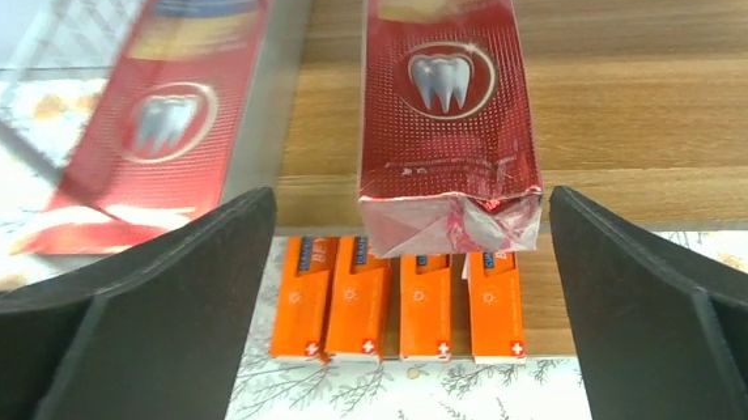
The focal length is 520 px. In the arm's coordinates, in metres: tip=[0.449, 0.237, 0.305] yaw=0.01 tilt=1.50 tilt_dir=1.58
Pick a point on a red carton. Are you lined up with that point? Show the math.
Red carton: pixel (450, 181)
Spot straight below the gripper: (410, 200)
Gap right in the picture ≈ 0.012 m
Gap up in the picture ≈ 0.003 m
Picture right, in the arm's axes = (cos(yaw), sin(yaw)) = (cos(0.01), sin(0.01)) = (1.000, 0.010)
Picture up, in the arm's axes = (-sin(yaw), cos(yaw)) = (-0.010, 1.000)
Move = gap right · picture right + gap up · picture up = 0.012 · (1.000, 0.010) + 0.003 · (-0.010, 1.000) = (0.012, 0.003) m
New position = tip + move = (0.449, 0.237) + (0.012, 0.003) = (0.461, 0.240) m
Distance to move = √(0.012² + 0.003²) = 0.012 m
Lined up (within 0.02 m)? 0.012 < 0.02, so yes
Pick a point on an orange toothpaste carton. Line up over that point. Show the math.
Orange toothpaste carton: pixel (364, 275)
Spot straight below the gripper: (410, 200)
Gap right in the picture ≈ -0.052 m
Gap up in the picture ≈ 0.066 m (measured in the arm's xy plane; from this camera angle, the point appears below the landing spot)
Picture right, in the arm's axes = (cos(yaw), sin(yaw)) = (cos(0.01), sin(0.01)) = (1.000, 0.010)
Picture up, in the arm's axes = (-sin(yaw), cos(yaw)) = (-0.010, 1.000)
Move = gap right · picture right + gap up · picture up = -0.052 · (1.000, 0.010) + 0.066 · (-0.010, 1.000) = (-0.053, 0.065) m
New position = tip + move = (0.449, 0.237) + (-0.053, 0.065) = (0.396, 0.302) m
Distance to move = √((-0.053)² + 0.065²) = 0.084 m
Lined up before the move (within 0.02 m)? 0.084 ≥ 0.02, so no
